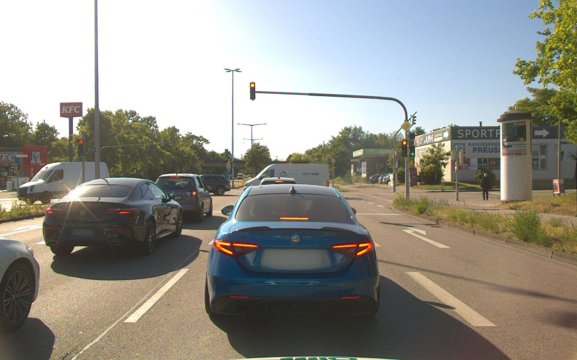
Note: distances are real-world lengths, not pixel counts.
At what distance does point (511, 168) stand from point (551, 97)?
529cm

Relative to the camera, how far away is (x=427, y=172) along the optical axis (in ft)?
180

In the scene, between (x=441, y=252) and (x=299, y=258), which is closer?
(x=299, y=258)

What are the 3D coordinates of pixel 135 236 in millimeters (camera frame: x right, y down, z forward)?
(-2880, 1031, 8871)

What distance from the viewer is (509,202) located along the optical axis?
21491 mm

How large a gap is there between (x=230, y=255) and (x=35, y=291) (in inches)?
84.8

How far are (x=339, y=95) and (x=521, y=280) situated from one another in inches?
714

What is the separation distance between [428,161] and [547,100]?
3580 centimetres

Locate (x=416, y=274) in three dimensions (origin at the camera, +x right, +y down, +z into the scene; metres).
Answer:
(1.96, 1.49, 7.74)

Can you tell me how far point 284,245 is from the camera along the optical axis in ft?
14.2

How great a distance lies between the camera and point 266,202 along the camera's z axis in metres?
5.27

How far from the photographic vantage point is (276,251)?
174 inches

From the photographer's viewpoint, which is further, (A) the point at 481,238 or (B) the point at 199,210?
(B) the point at 199,210

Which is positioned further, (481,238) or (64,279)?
(481,238)

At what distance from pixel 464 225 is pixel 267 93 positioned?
1288cm

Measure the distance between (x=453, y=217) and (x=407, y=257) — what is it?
7.44 metres

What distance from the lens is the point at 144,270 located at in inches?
313

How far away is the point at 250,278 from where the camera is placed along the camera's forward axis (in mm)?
4498

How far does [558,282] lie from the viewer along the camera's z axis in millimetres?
7356

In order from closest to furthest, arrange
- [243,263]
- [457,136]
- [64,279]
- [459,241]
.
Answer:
1. [243,263]
2. [64,279]
3. [459,241]
4. [457,136]

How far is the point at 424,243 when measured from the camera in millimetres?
11644

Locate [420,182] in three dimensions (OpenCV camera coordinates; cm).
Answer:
(1468, 64, 5578)

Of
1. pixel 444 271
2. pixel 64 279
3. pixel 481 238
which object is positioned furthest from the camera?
pixel 481 238
